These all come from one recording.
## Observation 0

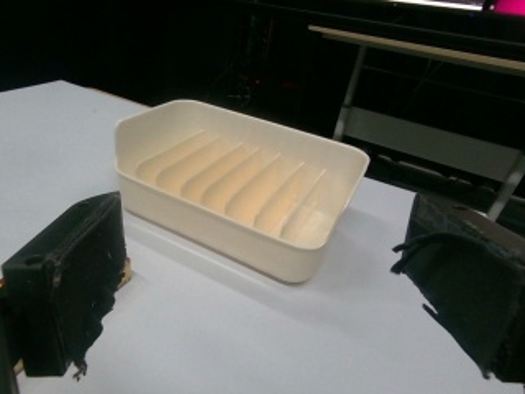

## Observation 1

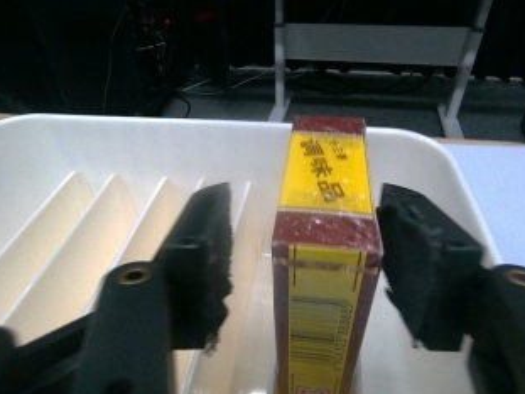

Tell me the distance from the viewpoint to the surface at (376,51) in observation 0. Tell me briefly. 71.2 inches from the camera.
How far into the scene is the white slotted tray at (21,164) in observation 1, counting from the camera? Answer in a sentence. I'd say 8.0 inches.
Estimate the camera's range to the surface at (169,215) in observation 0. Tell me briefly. 13.4 inches from the camera.
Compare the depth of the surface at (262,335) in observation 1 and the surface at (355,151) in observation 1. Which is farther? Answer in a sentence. That's the surface at (262,335) in observation 1.
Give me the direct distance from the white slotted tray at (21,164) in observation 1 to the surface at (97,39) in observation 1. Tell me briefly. Estimated: 53.4 inches.
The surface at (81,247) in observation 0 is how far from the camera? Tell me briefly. 2.8 inches from the camera.
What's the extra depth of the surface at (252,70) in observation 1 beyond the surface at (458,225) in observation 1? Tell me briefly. Just about 78.5 inches.
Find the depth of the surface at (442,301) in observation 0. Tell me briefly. Around 3.2 inches.
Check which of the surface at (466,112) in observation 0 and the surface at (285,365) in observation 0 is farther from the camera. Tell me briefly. the surface at (466,112) in observation 0
